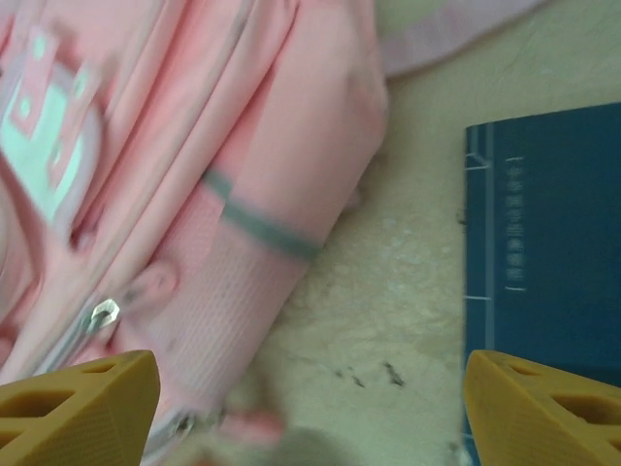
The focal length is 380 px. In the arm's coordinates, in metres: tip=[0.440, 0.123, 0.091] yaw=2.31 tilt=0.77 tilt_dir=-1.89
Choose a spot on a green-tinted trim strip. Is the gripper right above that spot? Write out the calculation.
Green-tinted trim strip: pixel (277, 237)
Spot straight below the gripper: (391, 340)
Offset right in the image ~ -0.025 m
Offset up in the image ~ 0.038 m
Image right, in the arm's axes = (cos(yaw), sin(yaw)) = (cos(2.31), sin(2.31)) = (-0.674, 0.739)
Image up, in the arm's axes = (-sin(yaw), cos(yaw)) = (-0.739, -0.674)
Move = offset right * image right + offset up * image up = -0.025 * (-0.674, 0.739) + 0.038 * (-0.739, -0.674) = (-0.011, -0.044) m
Target = tip + move = (0.440, 0.123) + (-0.011, -0.044) = (0.429, 0.079) m
Length of the move = sqrt((-0.011)**2 + (-0.044)**2) = 0.045 m
Lined up (within 0.02 m)? 0.045 >= 0.02, so no
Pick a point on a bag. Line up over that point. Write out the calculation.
Bag: pixel (188, 141)
Spot straight below the gripper: (391, 340)
Offset right in the image ~ -0.058 m
Offset up in the image ~ 0.076 m
Image right, in the arm's axes = (cos(yaw), sin(yaw)) = (cos(2.31), sin(2.31)) = (-0.674, 0.739)
Image up, in the arm's axes = (-sin(yaw), cos(yaw)) = (-0.739, -0.674)
Move = offset right * image right + offset up * image up = -0.058 * (-0.674, 0.739) + 0.076 * (-0.739, -0.674) = (-0.017, -0.094) m
Target = tip + move = (0.440, 0.123) + (-0.017, -0.094) = (0.423, 0.029) m
Length of the move = sqrt((-0.017)**2 + (-0.094)**2) = 0.096 m
Lined up already (within 0.02 m)? 0.096 >= 0.02, so no
